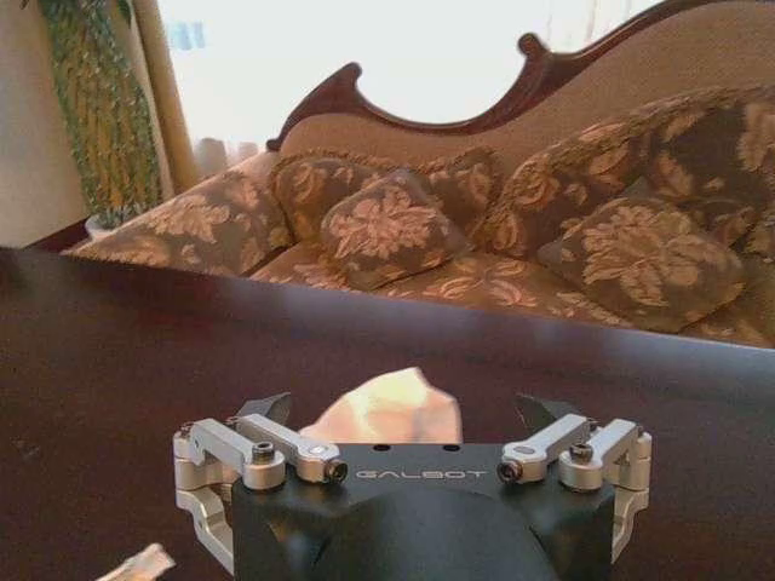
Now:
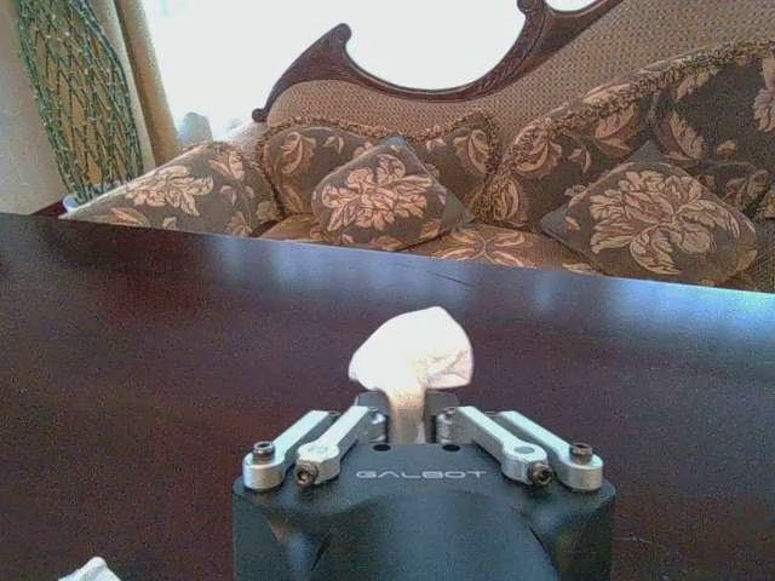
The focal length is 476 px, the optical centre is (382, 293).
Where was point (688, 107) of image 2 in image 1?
[677, 147]
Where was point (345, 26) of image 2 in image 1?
[355, 64]
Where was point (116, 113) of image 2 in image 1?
[139, 141]
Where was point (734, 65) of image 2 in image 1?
[719, 109]
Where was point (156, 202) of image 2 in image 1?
[176, 231]
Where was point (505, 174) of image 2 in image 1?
[505, 206]
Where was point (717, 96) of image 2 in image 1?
[704, 137]
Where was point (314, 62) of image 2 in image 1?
[325, 97]
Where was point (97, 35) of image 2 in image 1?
[124, 71]
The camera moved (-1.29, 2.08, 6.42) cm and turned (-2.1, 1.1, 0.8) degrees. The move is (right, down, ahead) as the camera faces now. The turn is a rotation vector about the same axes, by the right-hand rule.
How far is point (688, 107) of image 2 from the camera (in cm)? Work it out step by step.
In image 1: (677, 147)
Lens distortion: small
Corrected for the turn = (677, 147) rotated by (2.1, -1.1, -0.8) degrees = (666, 125)
Shift in x = 666 - 688 = -22 px
Pixels from centre = 666 - 382 = 284 px
Depth = (focal length · move right - pixels from centre · move ahead) / shift = (476 · (-1.29) - 284 · 6.42) / (-22) = (-614.04 - 1823.28) / (-22) = -2437.32 / (-22) = 110.8 cm
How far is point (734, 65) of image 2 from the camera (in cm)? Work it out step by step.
In image 1: (719, 109)
Lens distortion: small
Corrected for the turn = (719, 109) rotated by (2.1, -1.1, -0.8) degrees = (708, 87)
Shift in x = 708 - 734 = -26 px
Pixels from centre = 708 - 382 = 326 px
Depth = (focal length · move right - pixels from centre · move ahead) / shift = (476 · (-1.29) - 326 · 6.42) / (-26) = (-614.04 - 2092.92) / (-26) = -2706.96 / (-26) = 104.1 cm
